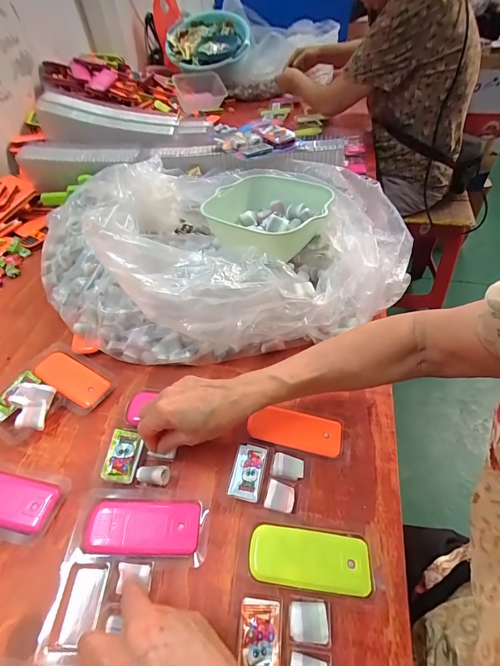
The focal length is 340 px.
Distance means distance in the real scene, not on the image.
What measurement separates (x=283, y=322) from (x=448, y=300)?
1636mm

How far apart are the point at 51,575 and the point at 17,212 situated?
2.278 feet

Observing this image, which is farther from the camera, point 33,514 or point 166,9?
point 166,9

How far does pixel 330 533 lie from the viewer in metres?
0.313

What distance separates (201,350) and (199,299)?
0.082 meters

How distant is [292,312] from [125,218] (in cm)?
27.3

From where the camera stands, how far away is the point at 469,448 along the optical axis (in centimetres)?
106.2

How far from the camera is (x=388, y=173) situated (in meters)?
1.058

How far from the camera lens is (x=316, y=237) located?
0.521m

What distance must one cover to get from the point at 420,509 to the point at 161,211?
1.018m

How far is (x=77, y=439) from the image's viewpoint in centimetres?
39.7

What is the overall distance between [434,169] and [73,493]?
1.193 meters

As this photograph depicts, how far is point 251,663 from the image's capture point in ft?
0.827

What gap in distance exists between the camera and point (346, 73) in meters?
0.894

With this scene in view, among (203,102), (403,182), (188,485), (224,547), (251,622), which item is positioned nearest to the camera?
(251,622)

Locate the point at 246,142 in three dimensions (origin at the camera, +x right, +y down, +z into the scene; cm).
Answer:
(-0.7, -35.2, 61.7)

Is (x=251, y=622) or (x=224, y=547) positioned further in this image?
(x=224, y=547)

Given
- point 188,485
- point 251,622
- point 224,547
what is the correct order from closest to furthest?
point 251,622
point 224,547
point 188,485

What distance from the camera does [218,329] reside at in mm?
406

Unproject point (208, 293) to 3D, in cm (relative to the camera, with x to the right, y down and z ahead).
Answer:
(-5.0, -4.8, 40.6)

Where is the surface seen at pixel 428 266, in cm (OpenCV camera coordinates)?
(80.9, -30.2, 152.3)

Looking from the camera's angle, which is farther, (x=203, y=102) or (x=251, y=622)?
(x=203, y=102)

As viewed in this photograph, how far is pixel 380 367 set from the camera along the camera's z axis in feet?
1.112
